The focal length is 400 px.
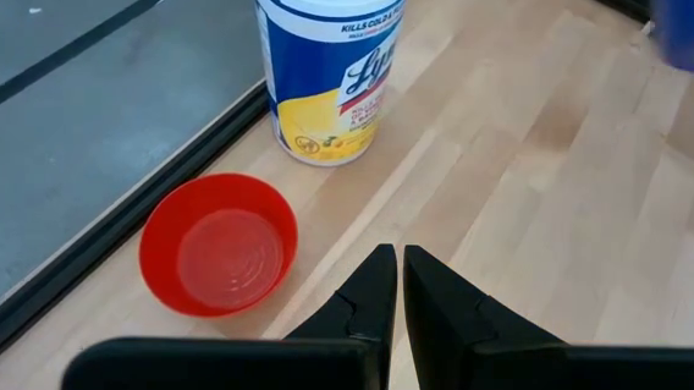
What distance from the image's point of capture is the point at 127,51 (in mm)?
1621

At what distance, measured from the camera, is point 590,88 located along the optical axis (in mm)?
482

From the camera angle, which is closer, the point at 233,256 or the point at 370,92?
the point at 370,92

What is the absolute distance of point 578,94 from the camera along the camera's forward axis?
1.558 ft

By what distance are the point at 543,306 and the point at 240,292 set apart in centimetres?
26.8

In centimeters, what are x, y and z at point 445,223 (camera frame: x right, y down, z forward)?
(9.6, 2.7, 38.1)

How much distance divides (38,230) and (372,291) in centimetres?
153.3

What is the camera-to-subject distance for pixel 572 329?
342 mm

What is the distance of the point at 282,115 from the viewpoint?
0.35 m

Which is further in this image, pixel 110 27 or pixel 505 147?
pixel 110 27

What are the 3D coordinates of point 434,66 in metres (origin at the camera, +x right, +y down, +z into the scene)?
(0.107, -0.157, 0.479)

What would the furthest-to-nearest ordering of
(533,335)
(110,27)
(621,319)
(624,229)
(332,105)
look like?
1. (110,27)
2. (624,229)
3. (621,319)
4. (332,105)
5. (533,335)

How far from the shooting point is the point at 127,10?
1725 millimetres

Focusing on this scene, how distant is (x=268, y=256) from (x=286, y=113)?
4.95 inches

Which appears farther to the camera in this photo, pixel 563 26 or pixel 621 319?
pixel 563 26

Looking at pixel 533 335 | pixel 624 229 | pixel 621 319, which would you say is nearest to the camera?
pixel 533 335

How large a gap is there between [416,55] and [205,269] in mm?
344

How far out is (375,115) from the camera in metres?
0.36

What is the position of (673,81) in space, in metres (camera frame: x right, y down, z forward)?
(0.431, -0.150, 0.500)

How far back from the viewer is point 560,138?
0.44 m

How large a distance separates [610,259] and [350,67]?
1.026 feet

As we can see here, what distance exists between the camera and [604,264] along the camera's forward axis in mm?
373

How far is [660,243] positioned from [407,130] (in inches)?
11.13
